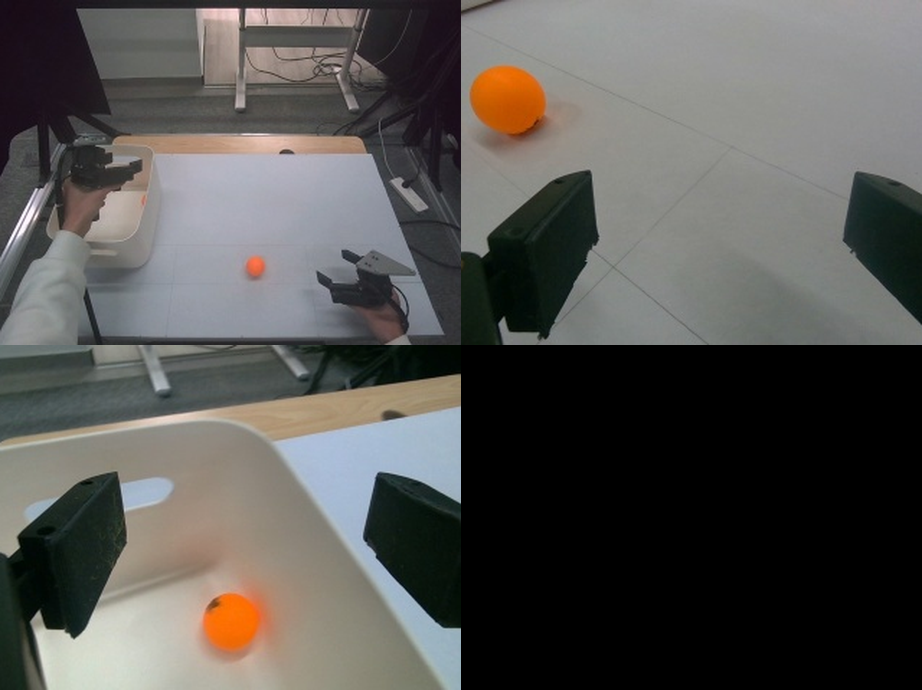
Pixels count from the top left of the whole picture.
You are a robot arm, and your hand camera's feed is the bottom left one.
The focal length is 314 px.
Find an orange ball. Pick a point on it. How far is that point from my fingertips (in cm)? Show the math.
Where the fingertips would meet: at (239, 504), depth ~ 10.8 cm
Orange ball: at (231, 621), depth ~ 22.5 cm
Ahead = object depth - fingertip depth = 22.5 - 10.8 = 11.7 cm
Right of the fingertips ~ -0.1 cm
Down from the fingertips ~ 8.0 cm
Straight-line distance = sqrt(ahead**2 + right**2 + down**2) = sqrt(11.7**2 + (-0.1)**2 + 8.0**2) = 14.2 cm
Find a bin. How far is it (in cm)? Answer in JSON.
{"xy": [324, 561], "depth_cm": 14.3}
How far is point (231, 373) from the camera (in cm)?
172.0
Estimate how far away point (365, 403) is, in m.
0.50
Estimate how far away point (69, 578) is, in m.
0.07
